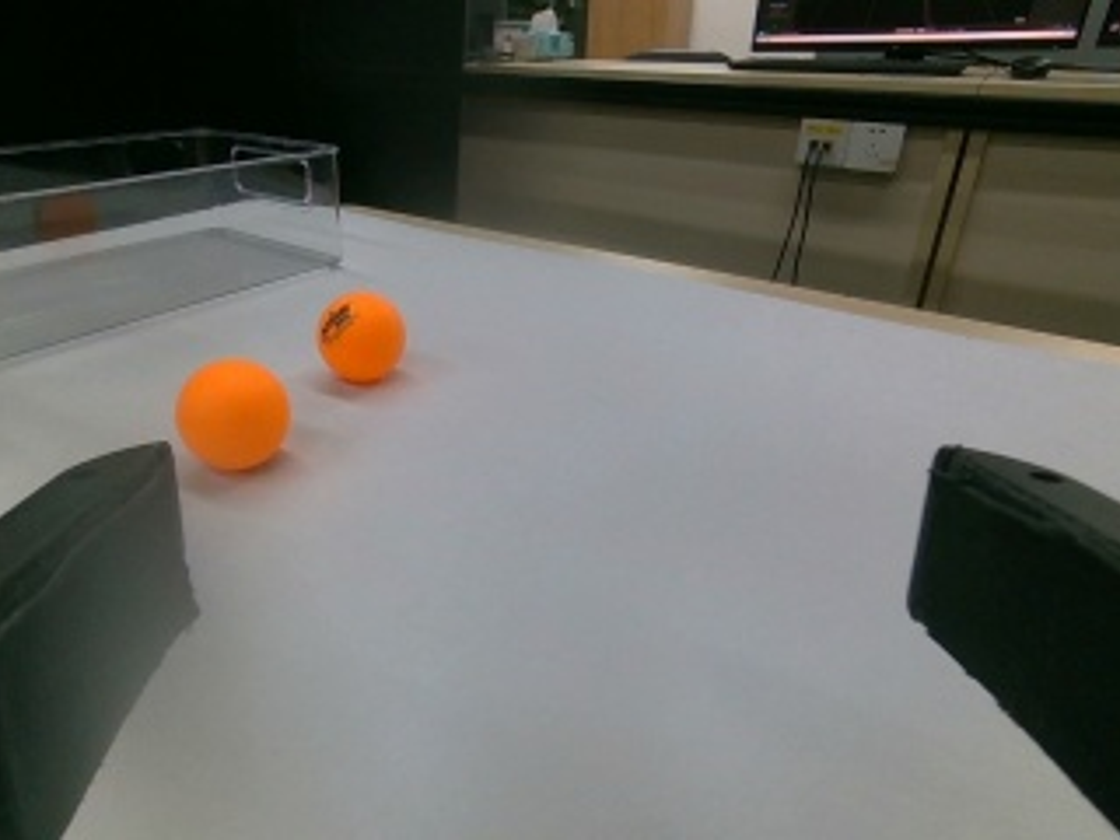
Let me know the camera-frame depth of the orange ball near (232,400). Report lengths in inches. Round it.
10 inches
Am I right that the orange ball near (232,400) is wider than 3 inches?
nope
